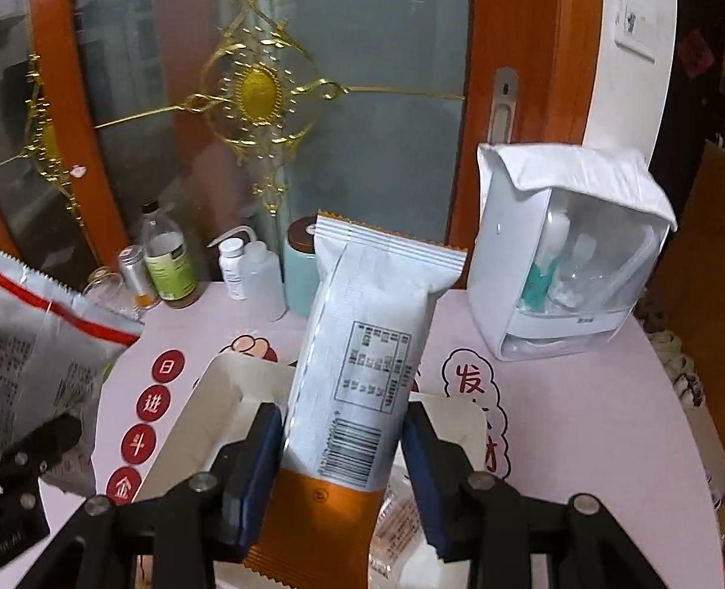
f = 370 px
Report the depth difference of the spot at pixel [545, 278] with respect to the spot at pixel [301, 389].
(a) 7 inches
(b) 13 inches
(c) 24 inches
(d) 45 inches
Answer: b
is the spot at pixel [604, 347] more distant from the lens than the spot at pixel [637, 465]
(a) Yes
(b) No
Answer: a
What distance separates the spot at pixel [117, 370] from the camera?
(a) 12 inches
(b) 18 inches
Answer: b
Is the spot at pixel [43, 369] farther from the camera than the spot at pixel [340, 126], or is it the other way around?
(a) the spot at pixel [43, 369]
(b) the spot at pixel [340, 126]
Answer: b
